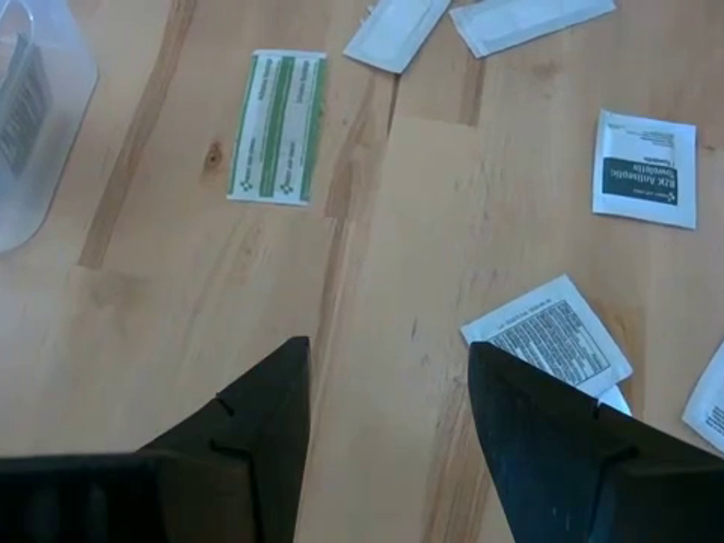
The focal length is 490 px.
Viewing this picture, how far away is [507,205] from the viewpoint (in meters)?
0.237

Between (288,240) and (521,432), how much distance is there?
6.52 inches

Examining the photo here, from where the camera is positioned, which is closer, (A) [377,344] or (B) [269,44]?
(A) [377,344]

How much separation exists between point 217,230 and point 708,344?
22.8 cm

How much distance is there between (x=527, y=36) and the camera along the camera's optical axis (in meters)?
0.269

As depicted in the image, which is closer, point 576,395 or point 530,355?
point 576,395

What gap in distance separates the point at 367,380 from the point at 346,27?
190mm

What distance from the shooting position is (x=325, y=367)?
0.212m

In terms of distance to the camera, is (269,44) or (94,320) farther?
(269,44)

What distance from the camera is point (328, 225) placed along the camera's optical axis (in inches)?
9.14

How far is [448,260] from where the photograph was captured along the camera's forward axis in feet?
0.747

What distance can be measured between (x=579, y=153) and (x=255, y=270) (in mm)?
170

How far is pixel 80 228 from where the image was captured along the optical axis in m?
0.229

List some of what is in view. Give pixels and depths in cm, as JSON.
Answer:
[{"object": "printed packet", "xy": [551, 335], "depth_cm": 21.5}, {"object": "square dark-patched packet", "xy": [647, 169], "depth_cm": 24.3}, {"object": "green-striped strip", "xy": [279, 103], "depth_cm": 25.2}]

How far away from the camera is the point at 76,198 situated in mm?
234

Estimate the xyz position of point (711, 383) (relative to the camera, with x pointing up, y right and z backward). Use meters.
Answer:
(-0.049, 0.150, -0.212)

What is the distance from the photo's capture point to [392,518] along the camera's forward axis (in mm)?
194

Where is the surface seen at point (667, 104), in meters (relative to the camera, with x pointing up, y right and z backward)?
(0.087, 0.159, -0.257)
